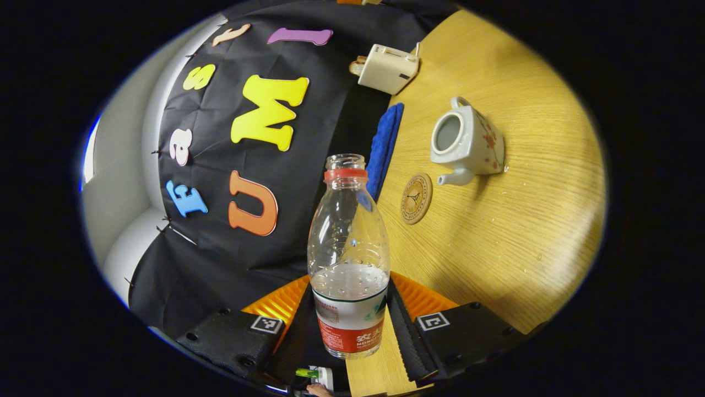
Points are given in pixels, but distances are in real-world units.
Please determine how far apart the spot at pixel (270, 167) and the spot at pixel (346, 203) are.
61.6 centimeters
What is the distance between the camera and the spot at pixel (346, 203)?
10.0 centimeters
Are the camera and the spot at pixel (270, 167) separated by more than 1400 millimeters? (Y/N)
N
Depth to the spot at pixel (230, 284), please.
61.4 centimeters
